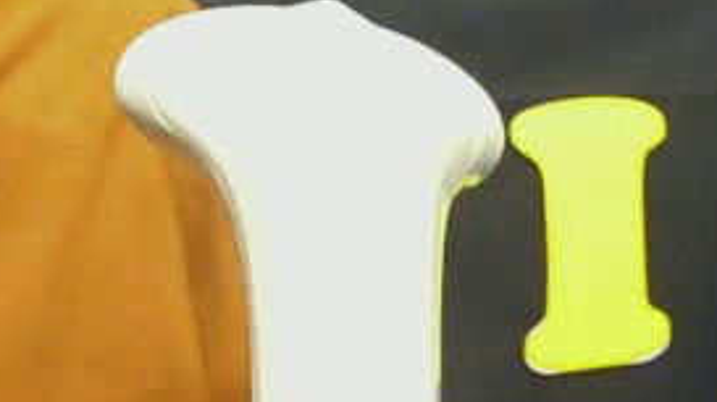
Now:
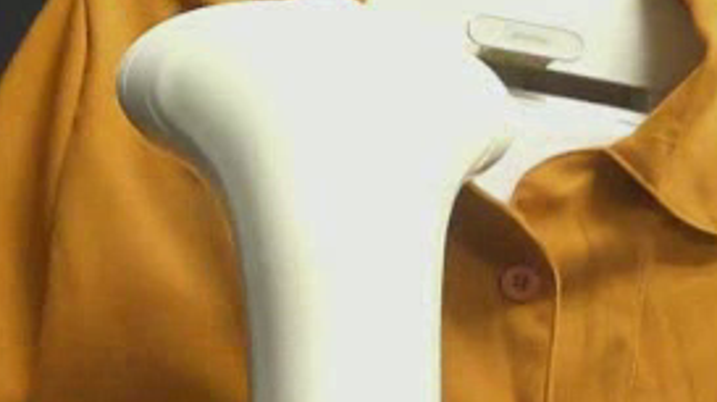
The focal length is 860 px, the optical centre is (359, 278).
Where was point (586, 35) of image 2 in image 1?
out of view
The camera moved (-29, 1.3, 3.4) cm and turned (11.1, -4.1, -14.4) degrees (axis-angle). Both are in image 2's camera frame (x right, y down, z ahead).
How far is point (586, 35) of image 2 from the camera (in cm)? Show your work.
In image 1: out of view, so can't triangulate
Depth by eye ≈ 34.1 cm
